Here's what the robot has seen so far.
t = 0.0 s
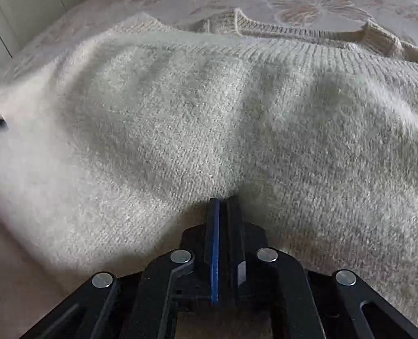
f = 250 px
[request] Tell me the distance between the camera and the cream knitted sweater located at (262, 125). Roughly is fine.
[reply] Looks like 5 in.
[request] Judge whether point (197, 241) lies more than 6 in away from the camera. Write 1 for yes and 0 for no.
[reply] 0
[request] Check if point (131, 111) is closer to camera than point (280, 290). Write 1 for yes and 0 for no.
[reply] 0
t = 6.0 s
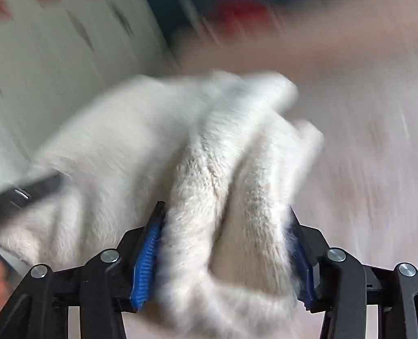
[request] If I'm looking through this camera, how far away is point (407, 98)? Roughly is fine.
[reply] Roughly 16 in from the viewpoint.
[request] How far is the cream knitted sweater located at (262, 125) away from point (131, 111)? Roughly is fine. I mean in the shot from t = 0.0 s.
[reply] It's about 3 in.
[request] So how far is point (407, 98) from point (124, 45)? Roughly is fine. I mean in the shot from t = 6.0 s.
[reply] 68 in
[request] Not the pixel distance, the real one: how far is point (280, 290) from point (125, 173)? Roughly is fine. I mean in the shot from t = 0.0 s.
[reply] Roughly 4 in in a straight line.
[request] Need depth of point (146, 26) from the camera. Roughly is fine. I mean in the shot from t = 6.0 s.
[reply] Depth: 69 in.
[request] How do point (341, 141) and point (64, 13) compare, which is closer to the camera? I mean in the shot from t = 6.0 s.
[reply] Point (341, 141) is closest.
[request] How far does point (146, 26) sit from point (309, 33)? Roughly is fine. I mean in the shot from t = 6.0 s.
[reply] Around 59 in, point to point.
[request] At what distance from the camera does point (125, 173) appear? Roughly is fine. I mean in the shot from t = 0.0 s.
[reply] It's 5 in away.
